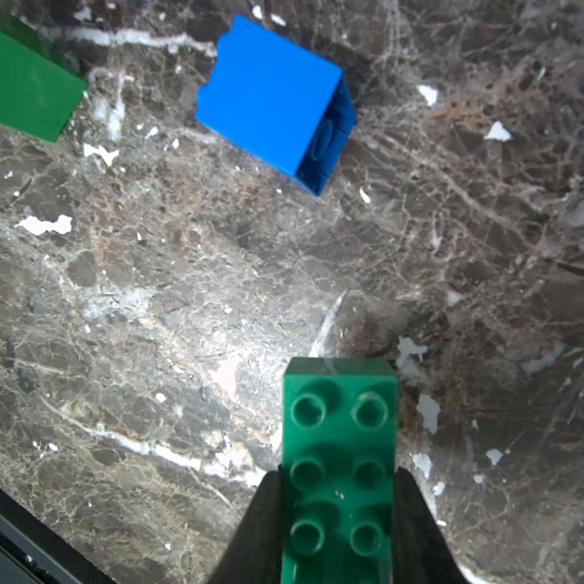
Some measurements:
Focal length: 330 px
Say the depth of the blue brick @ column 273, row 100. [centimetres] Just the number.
9.9
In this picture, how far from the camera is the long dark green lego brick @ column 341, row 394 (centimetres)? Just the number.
9.1
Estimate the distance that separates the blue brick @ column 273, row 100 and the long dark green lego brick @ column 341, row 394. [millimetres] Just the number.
84
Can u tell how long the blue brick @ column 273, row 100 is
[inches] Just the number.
1.9
